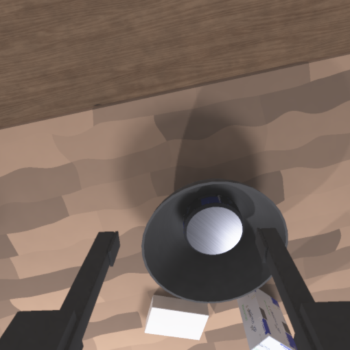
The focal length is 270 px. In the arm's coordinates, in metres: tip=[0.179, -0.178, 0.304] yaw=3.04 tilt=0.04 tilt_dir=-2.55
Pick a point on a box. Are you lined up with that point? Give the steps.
Box: at (264, 323)
Going straight down, the gripper lands at: (181, 136)
Gap right in the image ≈ 0.115 m
Gap up in the image ≈ -0.262 m
Image right, in the arm's axes = (cos(yaw), sin(yaw)) = (cos(3.04), sin(3.04)) = (-0.995, 0.101)
Image up, in the arm's axes = (-sin(yaw), cos(yaw)) = (-0.101, -0.995)
Move = gap right × image right + gap up × image up = 0.115 × (-0.995, 0.101) + (-0.262) × (-0.101, -0.995) = (-0.088, 0.272) m
Goal = tip + move = (0.179, -0.178) + (-0.088, 0.272) = (0.091, 0.094) m
Length of the move = √((-0.088)² + 0.272²) = 0.286 m
Lined up (within 0.02 m)? 0.286 ≥ 0.02, so no
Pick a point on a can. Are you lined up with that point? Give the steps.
Can: at (212, 224)
Going straight down, the gripper lands at: (181, 136)
Gap right in the image ≈ 0.040 m
Gap up in the image ≈ -0.112 m
Image right, in the arm's axes = (cos(yaw), sin(yaw)) = (cos(3.04), sin(3.04)) = (-0.995, 0.101)
Image up, in the arm's axes = (-sin(yaw), cos(yaw)) = (-0.101, -0.995)
Move = gap right × image right + gap up × image up = 0.040 × (-0.995, 0.101) + (-0.112) × (-0.101, -0.995) = (-0.028, 0.115) m
Goal = tip + move = (0.179, -0.178) + (-0.028, 0.115) = (0.151, -0.063) m
Length of the move = √((-0.028)² + 0.115²) = 0.118 m
Lined up (within 0.02 m)? 0.118 ≥ 0.02, so no
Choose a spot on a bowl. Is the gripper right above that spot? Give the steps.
Bowl: at (209, 270)
Going straight down, the gripper lands at: (181, 136)
Gap right in the image ≈ 0.038 m
Gap up in the image ≈ -0.201 m
Image right, in the arm's axes = (cos(yaw), sin(yaw)) = (cos(3.04), sin(3.04)) = (-0.995, 0.101)
Image up, in the arm's axes = (-sin(yaw), cos(yaw)) = (-0.101, -0.995)
Move = gap right × image right + gap up × image up = 0.038 × (-0.995, 0.101) + (-0.201) × (-0.101, -0.995) = (-0.018, 0.204) m
Goal = tip + move = (0.179, -0.178) + (-0.018, 0.204) = (0.161, 0.026) m
Length of the move = √((-0.018)² + 0.204²) = 0.205 m
Lined up (within 0.02 m)? 0.205 ≥ 0.02, so no
